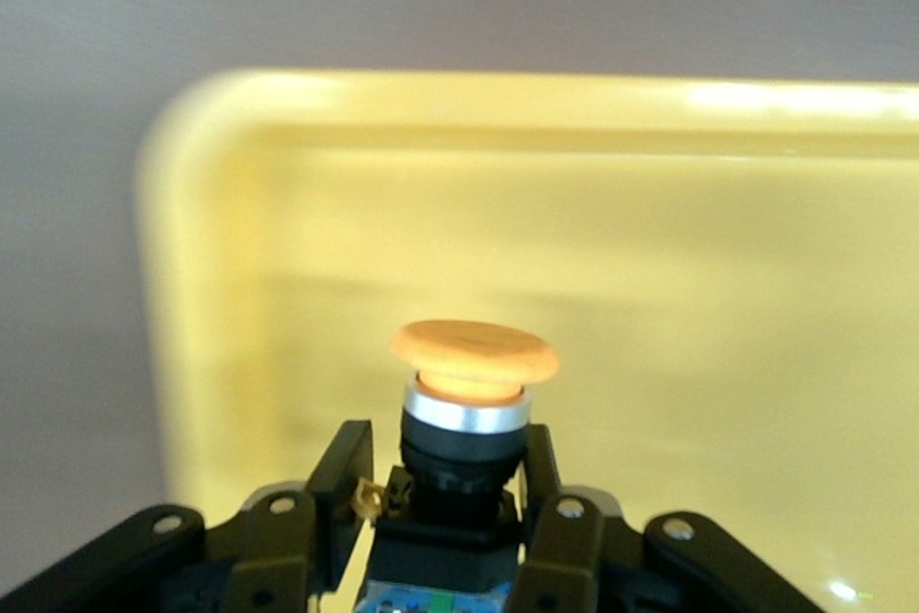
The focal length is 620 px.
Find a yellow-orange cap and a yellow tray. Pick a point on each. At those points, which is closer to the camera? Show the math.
Yellow-orange cap: at (472, 362), depth ≈ 13.3 cm
Yellow tray: at (749, 264), depth ≈ 21.6 cm
Compare the depths: 13.3 < 21.6
Closer to the camera: yellow-orange cap
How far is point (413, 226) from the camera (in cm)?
20.6
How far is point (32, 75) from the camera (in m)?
0.188
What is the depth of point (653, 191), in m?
0.208
